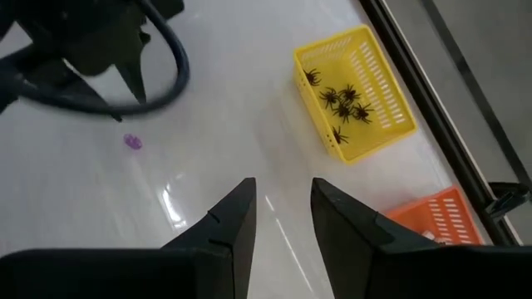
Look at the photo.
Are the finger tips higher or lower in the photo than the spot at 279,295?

The finger tips are higher in the photo.

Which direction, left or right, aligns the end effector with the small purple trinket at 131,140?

Looks like left.

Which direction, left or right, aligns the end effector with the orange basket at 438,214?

Looks like right.

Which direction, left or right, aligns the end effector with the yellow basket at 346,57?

Looks like right.

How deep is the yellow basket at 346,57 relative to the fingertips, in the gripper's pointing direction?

Looks like 0.316m.

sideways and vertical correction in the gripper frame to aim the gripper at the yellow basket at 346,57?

It's 0.106m right and 0.044m up in the gripper's frame.

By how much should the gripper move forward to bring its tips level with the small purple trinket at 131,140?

Around 0.220m forward.

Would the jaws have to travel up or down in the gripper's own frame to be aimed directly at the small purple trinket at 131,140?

It's down in the gripper's frame.

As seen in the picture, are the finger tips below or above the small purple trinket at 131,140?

In the picture, the finger tips are below the small purple trinket at 131,140.

